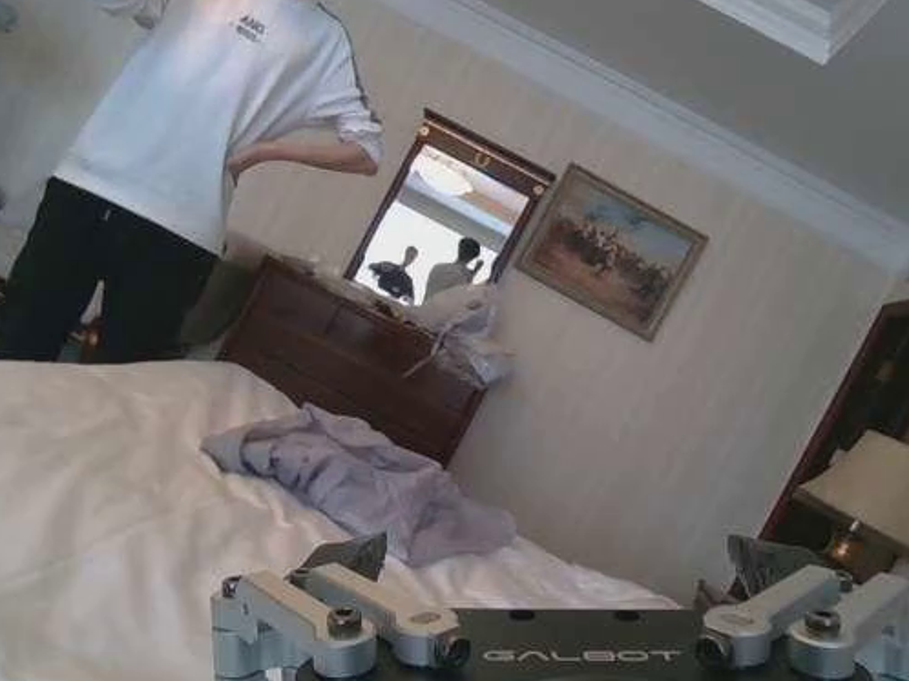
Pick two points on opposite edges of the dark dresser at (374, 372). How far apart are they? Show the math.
Actual size: about 111.6 cm
Opposite edges: (245, 310), (470, 419)
Size in the image = sqrt((470 - 245)^2 + (419 - 310)^2) = 250 px
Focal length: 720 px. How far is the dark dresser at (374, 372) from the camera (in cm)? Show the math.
Depth = focal length * actual size / size in the image = 720 * 111.6 / 250 = 321.4 cm
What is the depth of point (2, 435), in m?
0.813
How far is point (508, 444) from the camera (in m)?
3.666
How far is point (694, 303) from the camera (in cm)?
363.5
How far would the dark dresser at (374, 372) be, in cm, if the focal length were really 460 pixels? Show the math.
Depth = focal length * actual size / size in the image = 460 * 111.6 / 250 = 205.3 cm
